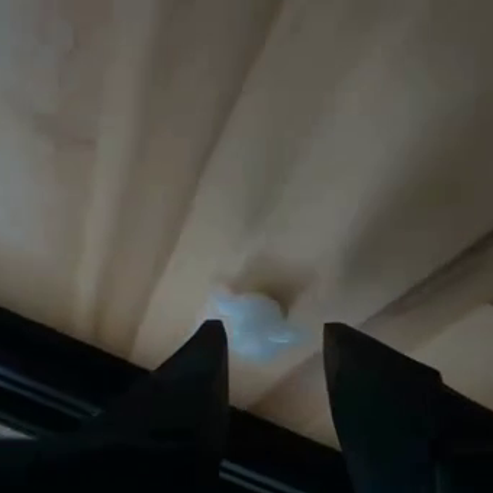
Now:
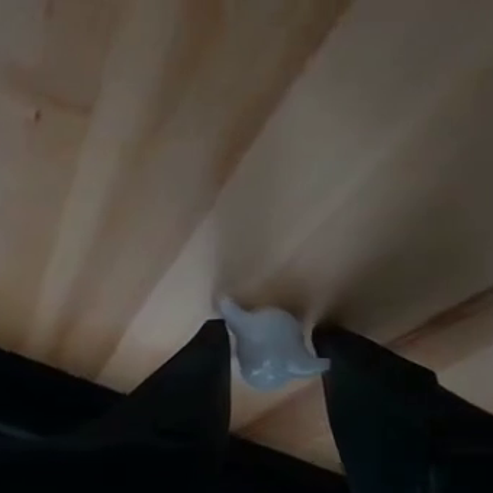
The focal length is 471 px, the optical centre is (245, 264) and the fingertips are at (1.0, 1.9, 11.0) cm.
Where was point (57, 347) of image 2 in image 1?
[95, 329]
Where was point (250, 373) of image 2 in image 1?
[246, 347]
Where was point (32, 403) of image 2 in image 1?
[79, 376]
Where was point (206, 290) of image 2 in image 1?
[204, 278]
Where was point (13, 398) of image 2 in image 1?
[65, 371]
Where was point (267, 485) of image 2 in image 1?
[278, 458]
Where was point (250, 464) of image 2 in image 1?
[262, 439]
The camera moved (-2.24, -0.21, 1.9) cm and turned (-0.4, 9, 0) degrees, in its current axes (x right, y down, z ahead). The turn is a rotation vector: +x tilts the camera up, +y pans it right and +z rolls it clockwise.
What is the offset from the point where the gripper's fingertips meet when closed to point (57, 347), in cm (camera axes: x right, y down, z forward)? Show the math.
Same point in image 1: (95, 329)
Lens distortion: small
Without the rotation = (95, 329) rotated by (0.4, -9, 0) degrees = (9, 330)
Disparity in x = 9 - 57 = -48 px
Pixels from centre = 9 - 245 = -236 px
Depth = (focal length * move right - pixels from centre * move ahead) / disparity = (471 * (-2.24) - (-236) * 1.9) / (-48) = (-1055.04 - (-448.4)) / (-48) = -606.64 / (-48) = 12.6 cm
Right of the camera = (x - centre x) * depth / focal length = (57 - 245) * 12.6 / 471 = -5.0 cm
Down from the camera = (y - centre y) * depth / focal length = (347 - 264) * 12.6 / 471 = 2.2 cm
Offset = (right, down, depth) - fingertips = (-5.0, 2.2, 12.6) - (1.0, 1.9, 11.0) = (-6.0, 0.3, 1.6) cm
Between the fingers? no
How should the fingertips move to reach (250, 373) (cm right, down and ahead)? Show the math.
Same point in image 1: (246, 347)
Lens distortion: small
Without the rotation = (246, 347) rotated by (0.4, -9, 0) degrees = (171, 345)
Disparity in x = 171 - 250 = -79 px
Pixels from centre = 171 - 245 = -74 px
Depth = (focal length * move right - pixels from centre * move ahead) / disparity = (471 * (-2.24) - (-74) * 1.9) / (-79) = (-1055.04 - (-140.6)) / (-79) = -914.44 / (-79) = 11.6 cm
Right of the camera = (x - centre x) * depth / focal length = (250 - 245) * 11.6 / 471 = 0.1 cm
Down from the camera = (y - centre y) * depth / focal length = (373 - 264) * 11.6 / 471 = 2.7 cm
Offset = (right, down, depth) - fingertips = (0.1, 2.7, 11.6) - (1.0, 1.9, 11.0) = (-0.9, 0.8, 0.6) cm
Between the fingers? yes
